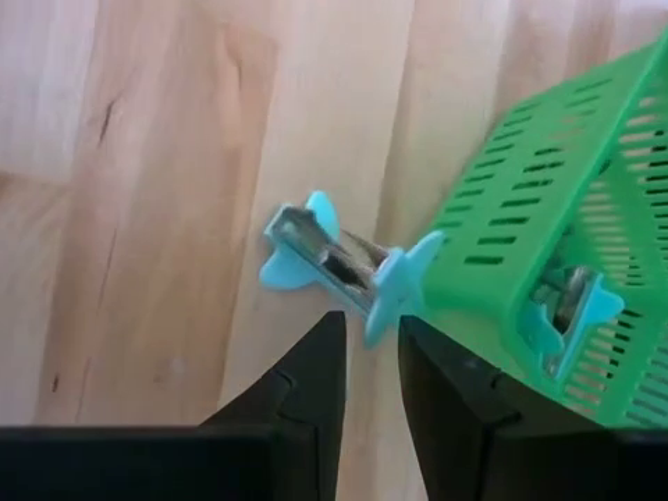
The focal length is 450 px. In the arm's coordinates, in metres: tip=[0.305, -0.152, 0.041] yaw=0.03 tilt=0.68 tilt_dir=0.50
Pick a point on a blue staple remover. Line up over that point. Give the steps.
Blue staple remover: pixel (336, 269)
Spot straight below the gripper: (304, 314)
Offset right in the picture: about 0.002 m
Offset up in the picture: about 0.014 m
Picture right, in the arm's axes = (cos(yaw), sin(yaw)) = (cos(0.03), sin(0.03)) = (1.000, 0.030)
Picture up, in the arm's axes = (-sin(yaw), cos(yaw)) = (-0.030, 1.000)
Move = offset right * picture right + offset up * picture up = 0.002 * (1.000, 0.030) + 0.014 * (-0.030, 1.000) = (0.002, 0.014) m
New position = tip + move = (0.305, -0.152) + (0.002, 0.014) = (0.307, -0.138) m
Length of the move = sqrt(0.002^2 + 0.014^2) = 0.014 m
Already lined up (within 0.02 m)? 0.014 < 0.02, so yes
